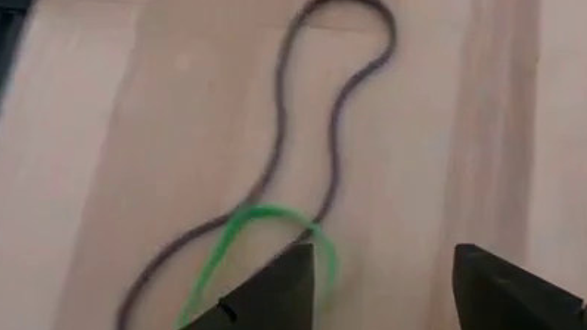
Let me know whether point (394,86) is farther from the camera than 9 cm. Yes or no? Yes.
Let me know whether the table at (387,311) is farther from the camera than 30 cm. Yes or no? No.
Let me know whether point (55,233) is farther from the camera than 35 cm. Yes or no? No.
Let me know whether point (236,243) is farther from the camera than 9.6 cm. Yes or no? Yes.
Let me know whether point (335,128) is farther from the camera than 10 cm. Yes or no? Yes.
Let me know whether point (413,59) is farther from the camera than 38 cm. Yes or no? No.
